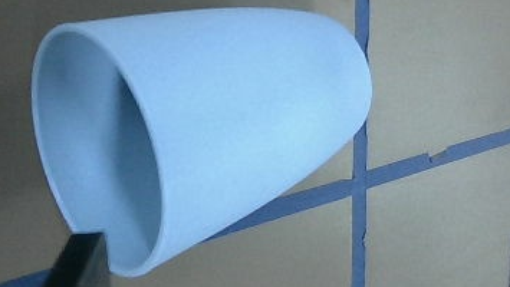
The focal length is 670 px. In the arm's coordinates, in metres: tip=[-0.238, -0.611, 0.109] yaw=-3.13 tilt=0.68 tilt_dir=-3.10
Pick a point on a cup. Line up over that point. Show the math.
Cup: at (180, 121)
Where the gripper would land: (211, 200)
Gap right in the image ~ -0.009 m
Gap up in the image ~ 0.025 m
Image right, in the arm's axes = (cos(yaw), sin(yaw)) = (cos(-3.13), sin(-3.13)) = (-1.000, -0.012)
Image up, in the arm's axes = (-sin(yaw), cos(yaw)) = (0.012, -1.000)
Move = gap right * image right + gap up * image up = -0.009 * (-1.000, -0.012) + 0.025 * (0.012, -1.000) = (0.009, -0.025) m
New position = tip + move = (-0.238, -0.611) + (0.009, -0.025) = (-0.229, -0.636) m
Distance to move = sqrt(0.009**2 + (-0.025)**2) = 0.027 m
Already lined up (within 0.02 m)? 0.027 >= 0.02, so no
